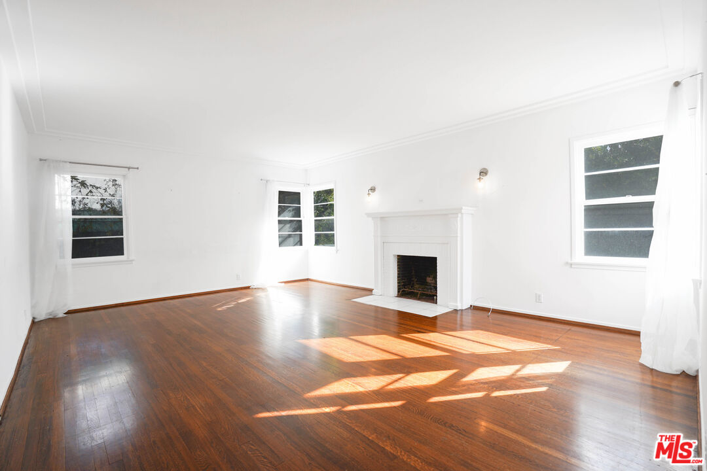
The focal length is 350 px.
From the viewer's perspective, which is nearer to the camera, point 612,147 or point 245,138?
point 612,147

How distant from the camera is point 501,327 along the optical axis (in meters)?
4.10

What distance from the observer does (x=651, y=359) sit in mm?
2844

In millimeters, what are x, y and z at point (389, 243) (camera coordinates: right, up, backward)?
(609, -140, -5957)

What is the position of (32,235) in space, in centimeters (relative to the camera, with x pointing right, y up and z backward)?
(-443, 0, -482)

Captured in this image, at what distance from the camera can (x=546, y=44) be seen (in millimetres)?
2883

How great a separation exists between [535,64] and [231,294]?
5.78 metres

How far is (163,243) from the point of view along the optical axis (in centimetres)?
606

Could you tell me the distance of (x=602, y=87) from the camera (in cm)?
377

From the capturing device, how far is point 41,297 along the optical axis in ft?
15.8

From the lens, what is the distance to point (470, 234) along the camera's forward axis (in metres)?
5.07

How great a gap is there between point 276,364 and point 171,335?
1.69 m

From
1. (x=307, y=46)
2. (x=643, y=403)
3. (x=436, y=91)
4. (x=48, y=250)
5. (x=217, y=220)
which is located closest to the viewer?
(x=643, y=403)

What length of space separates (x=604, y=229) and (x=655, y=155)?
0.89 metres

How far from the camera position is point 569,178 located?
4.13 m

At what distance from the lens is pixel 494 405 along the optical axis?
230cm

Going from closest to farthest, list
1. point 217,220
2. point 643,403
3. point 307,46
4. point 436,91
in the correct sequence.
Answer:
point 643,403, point 307,46, point 436,91, point 217,220

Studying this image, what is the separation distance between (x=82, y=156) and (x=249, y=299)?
3.35 m

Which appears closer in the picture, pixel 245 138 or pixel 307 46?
pixel 307 46

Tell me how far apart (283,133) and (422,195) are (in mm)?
2442

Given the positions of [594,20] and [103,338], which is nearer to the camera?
[594,20]

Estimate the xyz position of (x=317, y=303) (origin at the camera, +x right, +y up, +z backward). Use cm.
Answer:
(-58, -108, -559)

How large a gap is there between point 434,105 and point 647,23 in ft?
6.88
